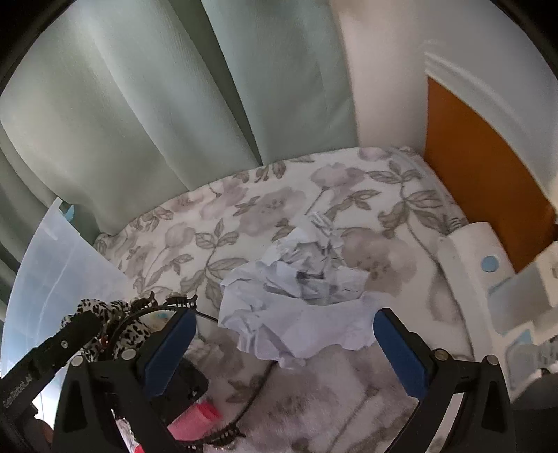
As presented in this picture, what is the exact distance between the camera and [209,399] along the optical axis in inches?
5.25

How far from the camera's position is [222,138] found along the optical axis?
21.8 centimetres

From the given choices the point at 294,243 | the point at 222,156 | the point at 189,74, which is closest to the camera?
the point at 294,243

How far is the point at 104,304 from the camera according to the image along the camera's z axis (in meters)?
0.128

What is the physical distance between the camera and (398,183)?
0.193m

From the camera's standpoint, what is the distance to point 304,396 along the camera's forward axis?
0.118 meters

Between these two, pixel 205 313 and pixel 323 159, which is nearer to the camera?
pixel 205 313

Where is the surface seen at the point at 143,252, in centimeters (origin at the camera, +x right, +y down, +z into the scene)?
(-20.6, 1.1, 27.7)

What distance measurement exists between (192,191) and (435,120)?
0.321 m

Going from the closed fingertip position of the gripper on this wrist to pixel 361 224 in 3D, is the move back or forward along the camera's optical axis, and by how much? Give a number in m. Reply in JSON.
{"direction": "forward", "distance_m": 0.052}

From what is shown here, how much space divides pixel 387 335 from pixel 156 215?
0.352m

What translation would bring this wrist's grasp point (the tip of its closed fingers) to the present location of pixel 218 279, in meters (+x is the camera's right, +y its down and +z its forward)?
(-0.061, -0.003, 0.071)

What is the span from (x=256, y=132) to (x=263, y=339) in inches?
8.39

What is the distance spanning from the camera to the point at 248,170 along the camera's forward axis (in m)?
0.267

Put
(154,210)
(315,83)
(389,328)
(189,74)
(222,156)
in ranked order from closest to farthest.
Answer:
1. (389,328)
2. (189,74)
3. (315,83)
4. (222,156)
5. (154,210)

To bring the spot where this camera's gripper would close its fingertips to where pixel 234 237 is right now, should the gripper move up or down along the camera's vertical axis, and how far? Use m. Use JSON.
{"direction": "up", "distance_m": 0.044}

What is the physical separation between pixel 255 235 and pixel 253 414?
0.535 ft

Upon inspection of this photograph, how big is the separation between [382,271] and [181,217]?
26.4cm

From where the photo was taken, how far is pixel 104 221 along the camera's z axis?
1.018 ft

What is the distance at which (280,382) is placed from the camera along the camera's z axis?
0.129m

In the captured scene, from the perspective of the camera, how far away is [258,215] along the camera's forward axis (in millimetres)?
230

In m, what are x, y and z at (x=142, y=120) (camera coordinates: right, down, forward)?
(-0.155, -0.140, 0.173)

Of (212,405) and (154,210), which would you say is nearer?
(212,405)

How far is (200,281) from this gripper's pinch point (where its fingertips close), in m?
0.114

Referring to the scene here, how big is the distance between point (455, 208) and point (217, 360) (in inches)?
10.03

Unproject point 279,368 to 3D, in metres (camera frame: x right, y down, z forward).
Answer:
(-0.001, 0.087, 0.136)

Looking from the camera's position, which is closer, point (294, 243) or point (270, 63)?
point (294, 243)
